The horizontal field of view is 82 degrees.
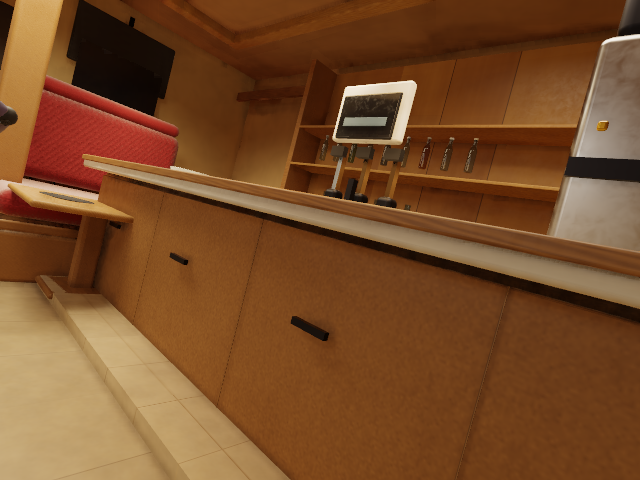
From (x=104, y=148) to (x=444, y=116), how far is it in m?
4.006

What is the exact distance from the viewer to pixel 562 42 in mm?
3371

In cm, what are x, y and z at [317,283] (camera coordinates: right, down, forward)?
(-1.0, 17.3, 146.3)

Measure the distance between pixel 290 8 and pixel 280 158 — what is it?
2.182 meters

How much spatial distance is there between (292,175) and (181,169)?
1874 mm

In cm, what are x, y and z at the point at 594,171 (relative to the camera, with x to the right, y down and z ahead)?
(95.0, -23.7, 127.0)

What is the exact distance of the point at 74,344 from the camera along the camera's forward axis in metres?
2.201

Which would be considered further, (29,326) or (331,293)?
(29,326)

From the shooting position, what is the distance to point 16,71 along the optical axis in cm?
330.7

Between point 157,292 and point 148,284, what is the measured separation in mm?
149

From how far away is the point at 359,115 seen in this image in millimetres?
2104

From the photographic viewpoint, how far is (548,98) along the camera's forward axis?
9.983ft

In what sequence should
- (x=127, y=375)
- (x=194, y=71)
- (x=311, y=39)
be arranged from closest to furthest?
(x=127, y=375), (x=311, y=39), (x=194, y=71)

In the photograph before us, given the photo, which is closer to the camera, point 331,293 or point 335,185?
point 331,293

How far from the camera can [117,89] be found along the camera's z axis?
4.975 meters

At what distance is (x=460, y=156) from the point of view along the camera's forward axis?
3.471m

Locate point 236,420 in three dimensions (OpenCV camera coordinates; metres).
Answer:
(-0.379, 0.820, 1.666)

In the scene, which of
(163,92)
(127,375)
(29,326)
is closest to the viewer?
(127,375)

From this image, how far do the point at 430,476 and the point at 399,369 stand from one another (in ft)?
0.990

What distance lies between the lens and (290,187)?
4540 millimetres

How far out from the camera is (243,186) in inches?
64.26

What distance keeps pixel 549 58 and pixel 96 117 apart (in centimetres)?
480.8

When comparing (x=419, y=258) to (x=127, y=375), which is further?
(x=127, y=375)
